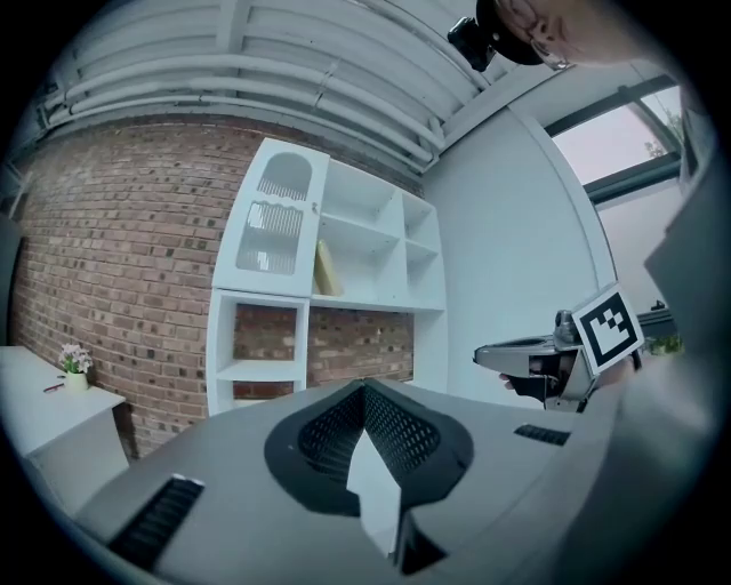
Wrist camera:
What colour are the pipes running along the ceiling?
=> The pipes along the ceiling are white.
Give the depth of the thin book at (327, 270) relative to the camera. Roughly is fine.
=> 620 millimetres
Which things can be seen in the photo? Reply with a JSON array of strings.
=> ["brick wall", "white shelving cabinet", "book", "potted flowers", "white table", "ceiling pipes", "window", "person", "gripper with a black-and-white marker"]
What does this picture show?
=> A fisheye view from a gripper shows a room with a brick wall, a white shelving cabinet, a white table with a potted plant, and a person at the right beside another gripper with a black-and-white marker.
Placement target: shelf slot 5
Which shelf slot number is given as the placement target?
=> The placement target is shelf slot 5.
